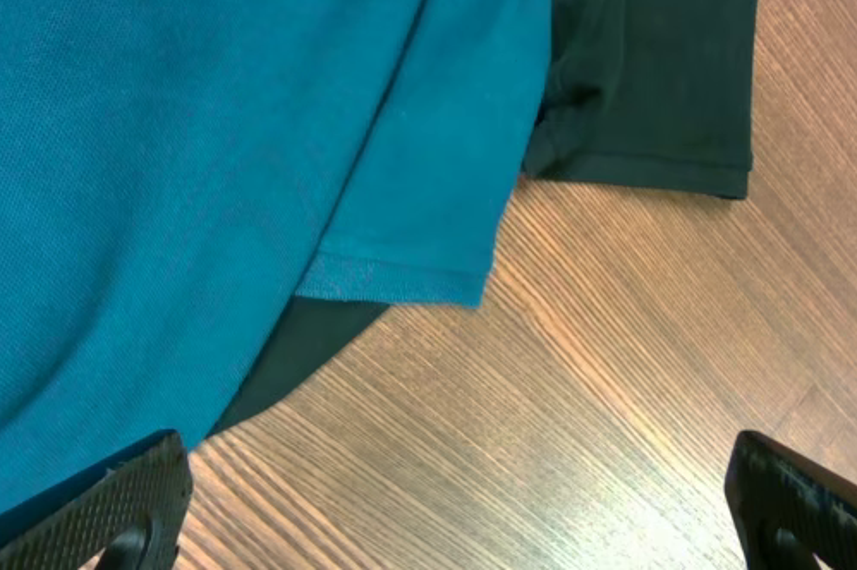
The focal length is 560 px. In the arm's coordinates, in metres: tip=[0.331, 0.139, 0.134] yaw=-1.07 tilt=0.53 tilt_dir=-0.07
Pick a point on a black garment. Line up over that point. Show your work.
Black garment: pixel (646, 100)
Spot straight below the gripper: (355, 337)
Gap right in the picture ≈ 0.133 m
Gap up in the picture ≈ 0.110 m
Picture right, in the arm's axes = (cos(yaw), sin(yaw)) = (cos(-1.07), sin(-1.07)) = (0.480, -0.877)
Picture up, in the arm's axes = (-sin(yaw), cos(yaw)) = (0.877, 0.480)
Move = gap right × picture right + gap up × picture up = 0.133 × (0.480, -0.877) + 0.110 × (0.877, 0.480) = (0.160, -0.064) m
Target = tip + move = (0.331, 0.139) + (0.160, -0.064) = (0.491, 0.075) m
Length of the move = √(0.160² + (-0.064)²) = 0.172 m
Lined up to begin with (within 0.02 m)? 0.172 ≥ 0.02, so no
